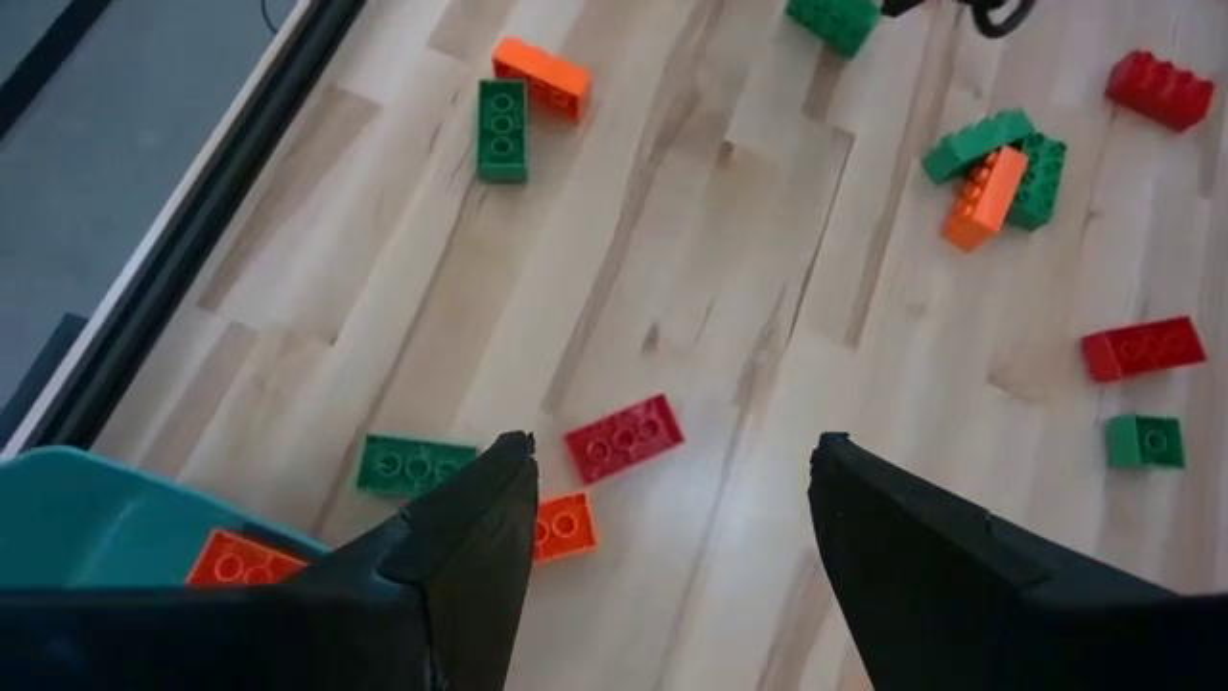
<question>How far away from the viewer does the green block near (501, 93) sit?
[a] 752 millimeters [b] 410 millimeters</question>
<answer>[b] 410 millimeters</answer>
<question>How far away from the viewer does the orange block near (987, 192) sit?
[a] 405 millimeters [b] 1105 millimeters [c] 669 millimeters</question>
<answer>[a] 405 millimeters</answer>
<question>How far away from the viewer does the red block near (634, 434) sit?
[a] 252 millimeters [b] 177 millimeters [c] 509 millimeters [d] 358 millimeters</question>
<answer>[d] 358 millimeters</answer>
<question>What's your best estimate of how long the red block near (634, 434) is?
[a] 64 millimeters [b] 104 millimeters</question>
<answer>[a] 64 millimeters</answer>
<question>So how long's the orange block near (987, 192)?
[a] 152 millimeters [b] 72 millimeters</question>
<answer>[b] 72 millimeters</answer>
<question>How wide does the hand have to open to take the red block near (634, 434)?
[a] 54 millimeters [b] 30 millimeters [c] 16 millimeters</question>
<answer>[b] 30 millimeters</answer>
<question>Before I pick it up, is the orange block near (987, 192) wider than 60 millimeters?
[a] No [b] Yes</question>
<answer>[a] No</answer>
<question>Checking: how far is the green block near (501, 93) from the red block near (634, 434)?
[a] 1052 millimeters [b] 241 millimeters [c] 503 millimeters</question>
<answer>[b] 241 millimeters</answer>
